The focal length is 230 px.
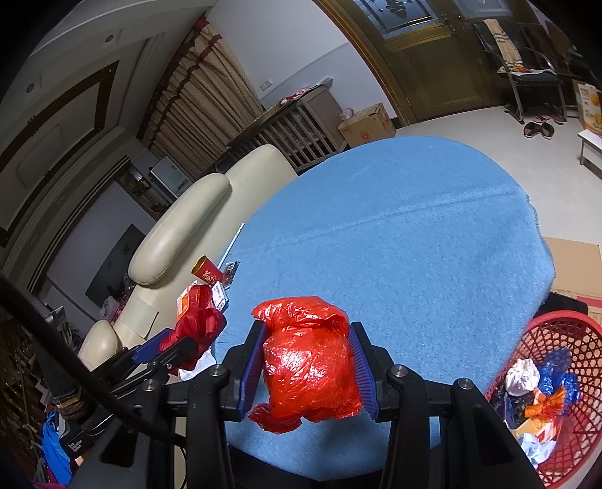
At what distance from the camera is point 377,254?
14.00 inches

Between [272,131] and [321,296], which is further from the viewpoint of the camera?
[272,131]

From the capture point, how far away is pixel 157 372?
5.82 inches

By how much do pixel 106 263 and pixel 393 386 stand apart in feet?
14.227

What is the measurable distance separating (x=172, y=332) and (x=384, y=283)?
0.278 meters

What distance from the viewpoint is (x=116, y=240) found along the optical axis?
306.9cm

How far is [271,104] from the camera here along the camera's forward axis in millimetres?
2377

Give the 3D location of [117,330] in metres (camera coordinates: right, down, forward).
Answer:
(-0.617, 0.215, 0.554)

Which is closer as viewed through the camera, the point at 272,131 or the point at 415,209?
the point at 415,209

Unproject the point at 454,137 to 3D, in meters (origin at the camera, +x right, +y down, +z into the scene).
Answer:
(1.264, -1.084, 1.425)

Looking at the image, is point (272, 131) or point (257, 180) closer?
point (257, 180)

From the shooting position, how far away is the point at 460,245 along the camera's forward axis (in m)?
0.265

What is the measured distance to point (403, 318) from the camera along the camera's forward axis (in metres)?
0.260

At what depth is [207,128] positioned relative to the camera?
9.386 feet

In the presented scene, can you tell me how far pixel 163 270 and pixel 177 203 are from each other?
0.259 meters

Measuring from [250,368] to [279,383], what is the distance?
0.072ft

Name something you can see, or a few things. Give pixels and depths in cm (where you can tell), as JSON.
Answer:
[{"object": "red basket", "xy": [564, 331]}, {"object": "crumpled red plastic bag", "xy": [310, 361], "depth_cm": 10.1}]

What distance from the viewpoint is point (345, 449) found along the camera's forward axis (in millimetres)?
191
